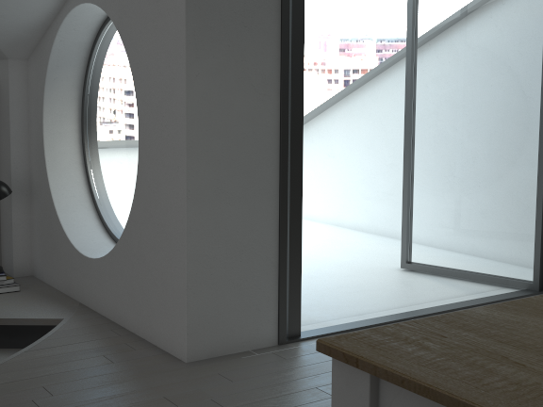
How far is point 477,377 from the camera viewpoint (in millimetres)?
1394

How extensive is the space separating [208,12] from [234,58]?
0.81ft

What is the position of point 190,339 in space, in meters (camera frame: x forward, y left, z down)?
(3.97, 0.38, 0.64)

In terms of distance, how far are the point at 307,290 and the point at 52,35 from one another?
89.8 inches

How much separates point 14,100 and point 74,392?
8.77ft

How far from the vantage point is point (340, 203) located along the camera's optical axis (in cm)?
800

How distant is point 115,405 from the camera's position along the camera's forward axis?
3425 millimetres

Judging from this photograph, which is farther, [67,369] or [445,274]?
[445,274]

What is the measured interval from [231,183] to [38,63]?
214cm

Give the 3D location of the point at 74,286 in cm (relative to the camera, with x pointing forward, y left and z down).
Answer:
(514, 120, 51)

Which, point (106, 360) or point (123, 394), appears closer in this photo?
point (123, 394)

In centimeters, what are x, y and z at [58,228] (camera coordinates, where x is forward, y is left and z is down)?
(532, 134, 16)

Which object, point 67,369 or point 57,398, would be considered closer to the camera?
point 57,398

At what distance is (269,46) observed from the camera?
402 centimetres

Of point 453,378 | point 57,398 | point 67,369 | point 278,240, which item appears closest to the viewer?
point 453,378

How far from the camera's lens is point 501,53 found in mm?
25687

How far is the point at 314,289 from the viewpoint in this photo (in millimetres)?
5448

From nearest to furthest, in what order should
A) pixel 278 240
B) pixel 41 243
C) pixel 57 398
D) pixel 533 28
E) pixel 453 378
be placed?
pixel 453 378 → pixel 57 398 → pixel 278 240 → pixel 41 243 → pixel 533 28

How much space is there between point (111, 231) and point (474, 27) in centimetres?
2250

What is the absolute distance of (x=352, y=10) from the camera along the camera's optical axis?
19440 millimetres

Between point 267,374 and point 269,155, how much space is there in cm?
105

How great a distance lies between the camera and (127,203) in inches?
800

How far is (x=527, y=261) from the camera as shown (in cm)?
2565
